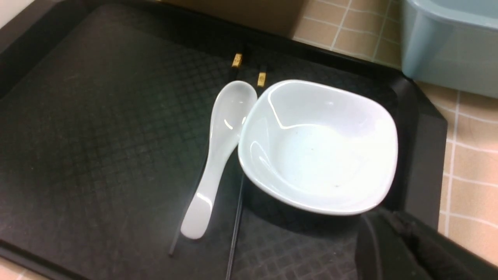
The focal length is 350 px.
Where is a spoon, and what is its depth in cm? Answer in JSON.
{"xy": [237, 96], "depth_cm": 33.4}
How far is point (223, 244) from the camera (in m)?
0.281
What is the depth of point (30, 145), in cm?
32.4
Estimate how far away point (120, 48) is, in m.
0.396
